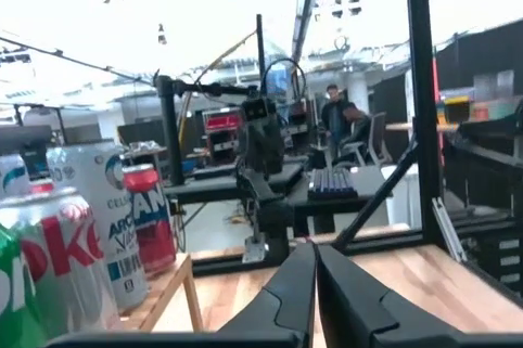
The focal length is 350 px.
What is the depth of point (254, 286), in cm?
71.9
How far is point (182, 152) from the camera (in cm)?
127.6
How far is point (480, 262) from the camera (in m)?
0.809
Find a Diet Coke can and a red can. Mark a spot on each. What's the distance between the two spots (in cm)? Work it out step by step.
Diet Coke can: pixel (49, 217), depth ≈ 22.6 cm
Red can: pixel (141, 177), depth ≈ 37.7 cm
Offset in the image plane ≈ 3.5 cm
Depth offset = 37.7 - 22.6 = 15.1 cm
Distance = √(offset in the image plane² + depth offset²) = √(3.5² + 15.1²) = 15.5 cm
